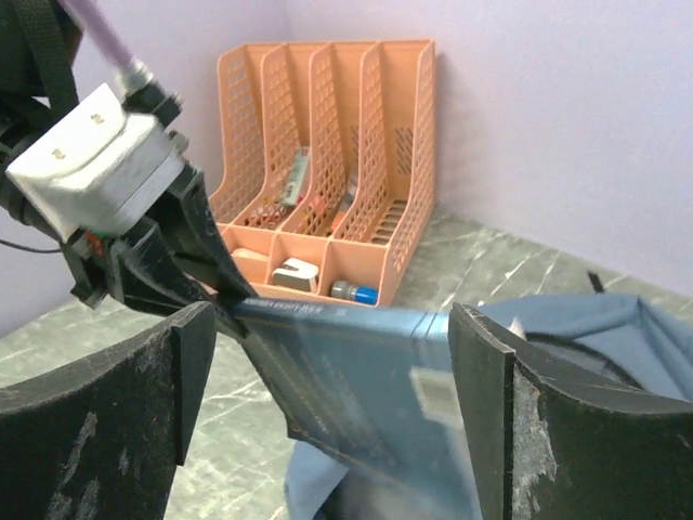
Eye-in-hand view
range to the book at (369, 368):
9.7 inches
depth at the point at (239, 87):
31.0 inches
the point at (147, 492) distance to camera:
4.0 inches
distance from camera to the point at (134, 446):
3.7 inches
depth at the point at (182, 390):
4.8 inches
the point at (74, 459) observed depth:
2.9 inches
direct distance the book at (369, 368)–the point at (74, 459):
7.2 inches
